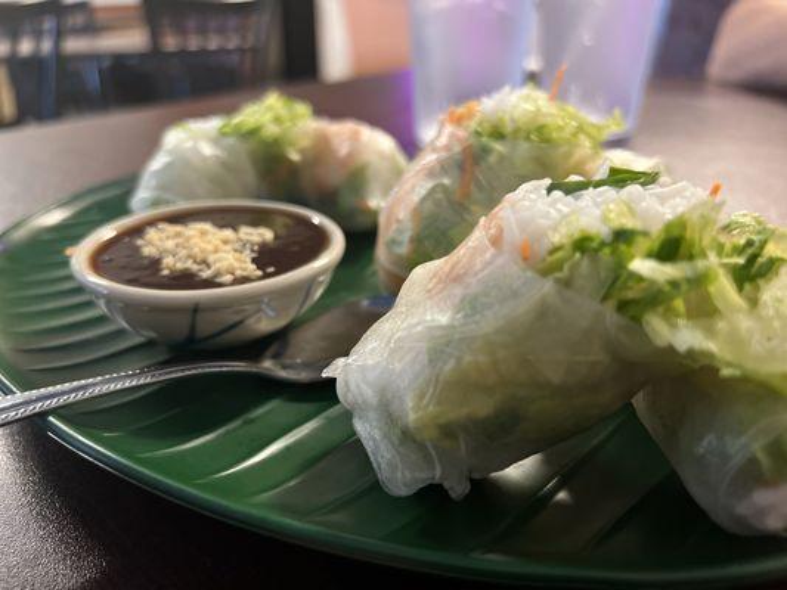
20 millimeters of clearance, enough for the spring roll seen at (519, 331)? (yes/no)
No.
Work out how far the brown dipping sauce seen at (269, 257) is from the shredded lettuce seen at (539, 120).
Around 94 millimeters.
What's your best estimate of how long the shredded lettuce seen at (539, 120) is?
Around 44 millimeters.
